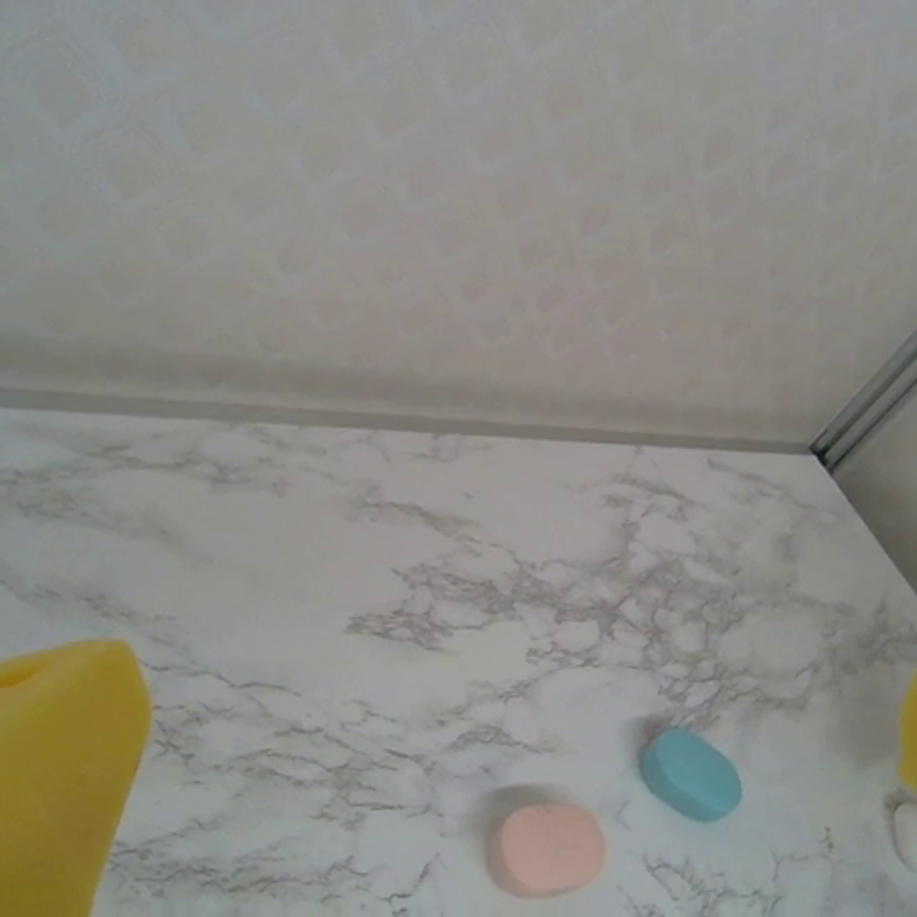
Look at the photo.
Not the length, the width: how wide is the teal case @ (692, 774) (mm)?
60mm

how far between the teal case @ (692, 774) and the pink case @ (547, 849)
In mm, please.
111mm

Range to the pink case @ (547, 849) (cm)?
37.3cm

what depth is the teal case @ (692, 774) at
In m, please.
0.438m

